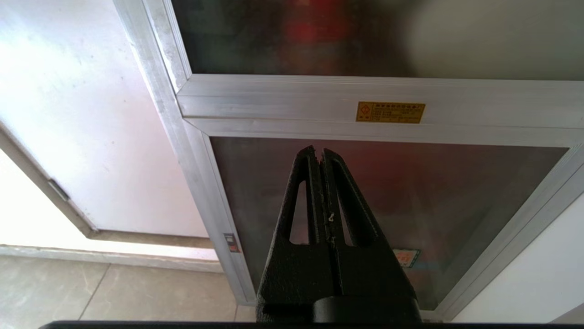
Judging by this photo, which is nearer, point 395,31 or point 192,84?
point 395,31

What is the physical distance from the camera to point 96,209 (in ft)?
3.518

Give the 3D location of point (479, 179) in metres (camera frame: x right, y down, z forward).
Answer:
(0.308, 0.025, 0.486)

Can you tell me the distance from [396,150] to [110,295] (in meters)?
1.272

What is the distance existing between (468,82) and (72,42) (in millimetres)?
750

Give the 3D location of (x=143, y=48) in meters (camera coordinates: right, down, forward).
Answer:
(-0.194, -0.151, 0.383)

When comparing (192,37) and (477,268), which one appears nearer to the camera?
(192,37)

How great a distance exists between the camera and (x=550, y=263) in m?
0.542

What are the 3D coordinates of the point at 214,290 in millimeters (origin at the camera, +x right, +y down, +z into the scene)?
(-317, 505, 1191)

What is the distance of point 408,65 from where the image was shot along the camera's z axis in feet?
1.210

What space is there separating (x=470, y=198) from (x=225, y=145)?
434 millimetres

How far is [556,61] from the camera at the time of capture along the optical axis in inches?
13.84

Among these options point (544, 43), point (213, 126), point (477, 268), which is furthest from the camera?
point (477, 268)

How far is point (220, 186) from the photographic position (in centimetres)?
56.6

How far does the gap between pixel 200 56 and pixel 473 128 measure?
38.7cm

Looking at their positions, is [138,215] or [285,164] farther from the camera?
[138,215]

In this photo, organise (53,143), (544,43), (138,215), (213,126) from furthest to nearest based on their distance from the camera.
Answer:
(138,215) > (53,143) > (213,126) > (544,43)

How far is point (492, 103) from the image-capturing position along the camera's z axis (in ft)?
1.279

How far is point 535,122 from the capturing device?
40.2 cm

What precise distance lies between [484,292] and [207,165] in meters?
0.744

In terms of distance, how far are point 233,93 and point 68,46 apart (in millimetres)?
475

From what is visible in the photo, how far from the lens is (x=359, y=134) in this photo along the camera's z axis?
0.442m

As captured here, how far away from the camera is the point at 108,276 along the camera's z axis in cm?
123.9
